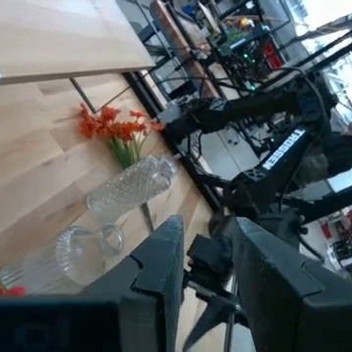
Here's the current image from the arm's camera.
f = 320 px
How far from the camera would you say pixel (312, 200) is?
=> Roughly 78.0 centimetres.
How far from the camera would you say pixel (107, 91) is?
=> Roughly 67.8 centimetres.
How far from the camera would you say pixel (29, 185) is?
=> Roughly 39.0 centimetres.
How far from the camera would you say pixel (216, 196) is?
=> Roughly 84.9 centimetres.
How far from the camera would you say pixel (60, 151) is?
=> Roughly 46.3 centimetres.
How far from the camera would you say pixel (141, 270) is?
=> Roughly 6.8 centimetres.
